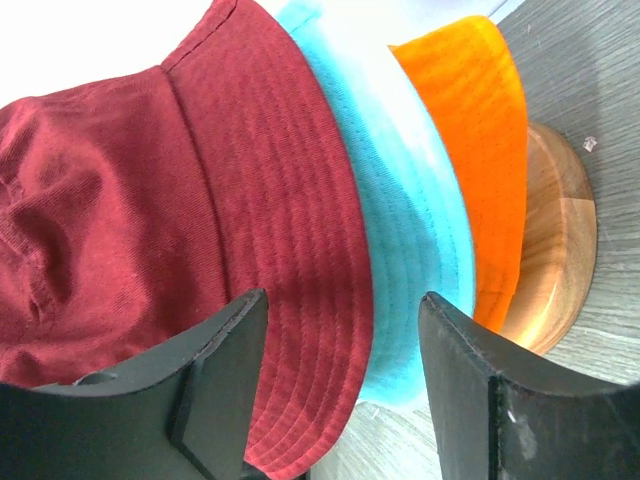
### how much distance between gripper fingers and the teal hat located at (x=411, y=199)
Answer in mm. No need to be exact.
43 mm

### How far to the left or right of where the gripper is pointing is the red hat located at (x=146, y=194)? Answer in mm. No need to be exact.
left by 70 mm

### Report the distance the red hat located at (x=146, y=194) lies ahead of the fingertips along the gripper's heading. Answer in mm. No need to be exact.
32 mm

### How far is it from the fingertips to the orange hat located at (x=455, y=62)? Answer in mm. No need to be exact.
104 mm

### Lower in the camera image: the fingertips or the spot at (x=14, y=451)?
the spot at (x=14, y=451)

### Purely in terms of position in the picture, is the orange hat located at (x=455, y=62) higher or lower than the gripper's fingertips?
higher

